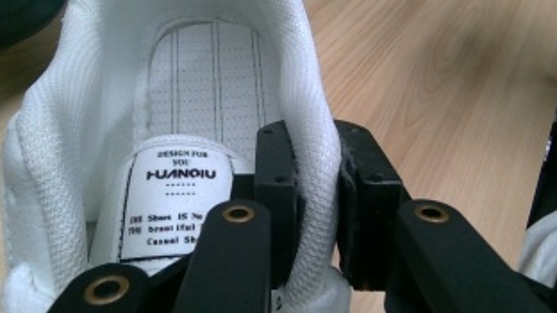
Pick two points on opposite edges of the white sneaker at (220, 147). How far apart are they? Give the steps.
Physical size ≈ 7.6 cm
Edge pixels: (4, 147), (340, 147)
Size in pixels = 340 − 4 = 336 px
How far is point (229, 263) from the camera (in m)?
0.061
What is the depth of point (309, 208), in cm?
8.6
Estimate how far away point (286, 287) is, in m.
0.082
